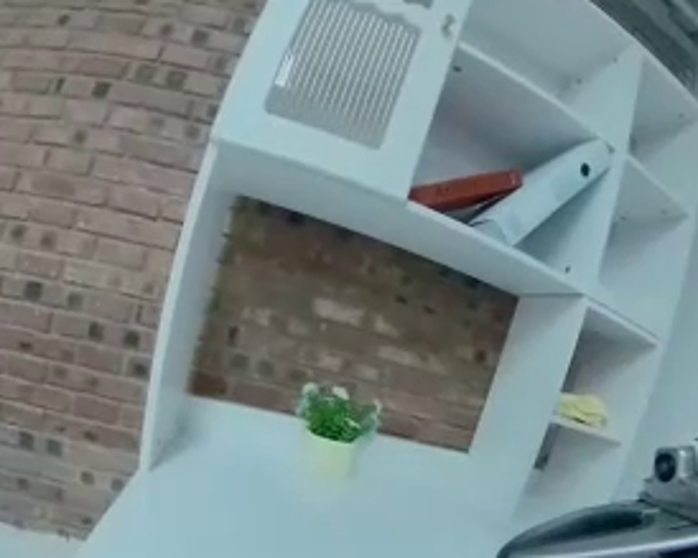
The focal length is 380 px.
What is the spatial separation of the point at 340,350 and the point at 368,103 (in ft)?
1.728

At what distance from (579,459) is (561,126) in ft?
2.601

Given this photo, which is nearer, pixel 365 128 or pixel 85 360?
pixel 365 128

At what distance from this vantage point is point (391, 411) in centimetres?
92.2

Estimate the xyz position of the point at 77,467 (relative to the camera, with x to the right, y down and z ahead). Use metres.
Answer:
(-0.680, 0.402, 0.769)

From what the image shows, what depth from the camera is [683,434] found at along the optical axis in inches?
32.63

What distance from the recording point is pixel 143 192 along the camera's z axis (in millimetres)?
859

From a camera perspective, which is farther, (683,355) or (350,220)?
(683,355)

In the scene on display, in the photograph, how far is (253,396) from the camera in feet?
2.834

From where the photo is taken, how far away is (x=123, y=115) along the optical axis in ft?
2.827

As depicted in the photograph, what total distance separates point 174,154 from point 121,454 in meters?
0.700

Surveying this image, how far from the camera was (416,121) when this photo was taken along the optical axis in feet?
2.064

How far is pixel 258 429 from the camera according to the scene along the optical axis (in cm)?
78.0

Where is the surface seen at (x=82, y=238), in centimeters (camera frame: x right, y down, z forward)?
(-59.0, -12.5, 82.5)

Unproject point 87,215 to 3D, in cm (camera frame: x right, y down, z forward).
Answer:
(-57.7, -17.5, 83.1)

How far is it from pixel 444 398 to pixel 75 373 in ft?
2.990

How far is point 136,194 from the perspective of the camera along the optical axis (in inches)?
33.68

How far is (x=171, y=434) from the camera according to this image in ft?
2.231

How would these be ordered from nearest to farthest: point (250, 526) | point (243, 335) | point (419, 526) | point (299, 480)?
1. point (250, 526)
2. point (419, 526)
3. point (299, 480)
4. point (243, 335)

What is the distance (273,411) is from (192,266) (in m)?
0.421

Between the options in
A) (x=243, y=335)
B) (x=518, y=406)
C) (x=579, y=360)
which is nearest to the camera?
(x=518, y=406)

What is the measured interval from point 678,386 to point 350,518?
109.1 cm
